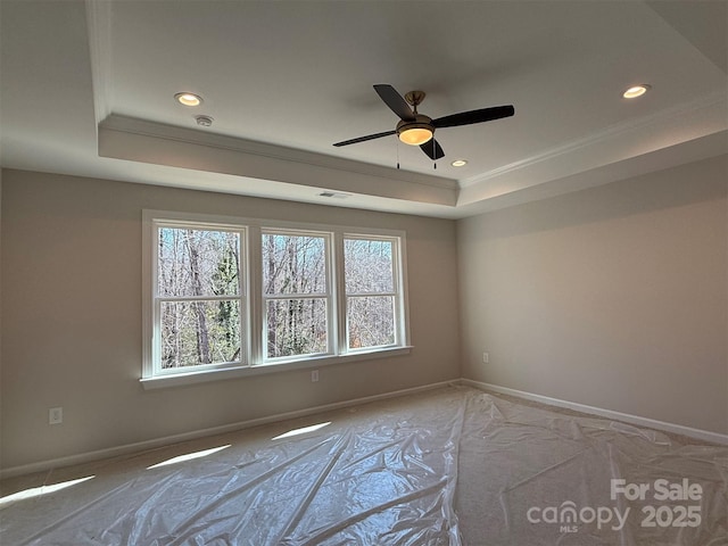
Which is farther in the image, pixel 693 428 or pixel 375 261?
pixel 375 261

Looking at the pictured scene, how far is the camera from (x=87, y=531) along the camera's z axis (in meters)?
2.22

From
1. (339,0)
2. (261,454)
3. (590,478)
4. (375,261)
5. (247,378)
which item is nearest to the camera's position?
(339,0)

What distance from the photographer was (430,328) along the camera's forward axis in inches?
213

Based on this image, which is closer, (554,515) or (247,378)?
(554,515)

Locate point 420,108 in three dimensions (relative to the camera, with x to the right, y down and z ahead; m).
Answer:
(0.42, -1.23, 2.91)

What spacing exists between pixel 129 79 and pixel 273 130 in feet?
3.53

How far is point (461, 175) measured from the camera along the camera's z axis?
4629mm

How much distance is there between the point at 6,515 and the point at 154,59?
289cm

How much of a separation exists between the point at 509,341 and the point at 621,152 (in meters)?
2.55

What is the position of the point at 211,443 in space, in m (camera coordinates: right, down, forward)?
(-1.39, 1.54, 3.54)

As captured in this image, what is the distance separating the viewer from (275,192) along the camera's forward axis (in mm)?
4031

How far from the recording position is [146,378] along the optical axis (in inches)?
138

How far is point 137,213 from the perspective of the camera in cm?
356

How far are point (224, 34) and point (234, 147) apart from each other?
1450 millimetres

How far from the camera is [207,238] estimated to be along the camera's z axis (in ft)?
13.0

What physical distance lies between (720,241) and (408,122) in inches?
115

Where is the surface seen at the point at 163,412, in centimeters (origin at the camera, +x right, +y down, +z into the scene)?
(-183, 127, 355)

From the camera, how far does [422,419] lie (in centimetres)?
402

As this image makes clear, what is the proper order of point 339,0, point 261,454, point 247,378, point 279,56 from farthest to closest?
point 247,378
point 261,454
point 279,56
point 339,0

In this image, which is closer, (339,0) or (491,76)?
(339,0)

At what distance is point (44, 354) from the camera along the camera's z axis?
10.3ft

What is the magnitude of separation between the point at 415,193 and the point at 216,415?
10.5ft
